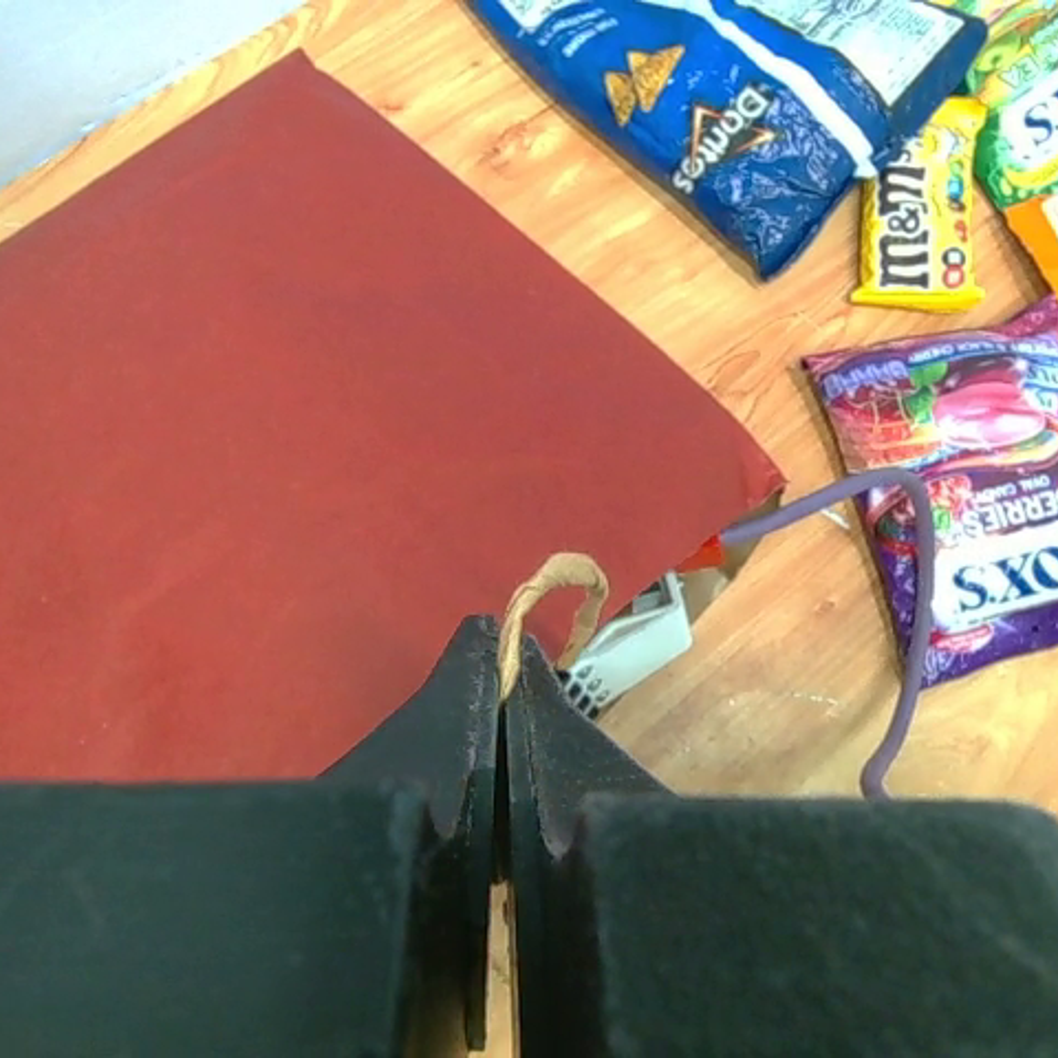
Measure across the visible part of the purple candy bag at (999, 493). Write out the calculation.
Physical size ≈ 15.5 cm
Opposite edges: (941, 336), (1055, 644)
Size in the image = √((1055 − 941)² + (644 − 336)²) = 328 px
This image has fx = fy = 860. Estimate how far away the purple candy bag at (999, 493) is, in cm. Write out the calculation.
Depth = focal length × physical size ÷ size in the image = 860 × 15.5 ÷ 328 = 40.6 cm
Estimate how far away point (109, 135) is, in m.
0.467
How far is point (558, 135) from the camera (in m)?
0.473
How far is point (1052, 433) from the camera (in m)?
0.398
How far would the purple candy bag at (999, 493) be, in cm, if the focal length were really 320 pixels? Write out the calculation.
Depth = focal length × physical size ÷ size in the image = 320 × 15.5 ÷ 328 = 15.1 cm
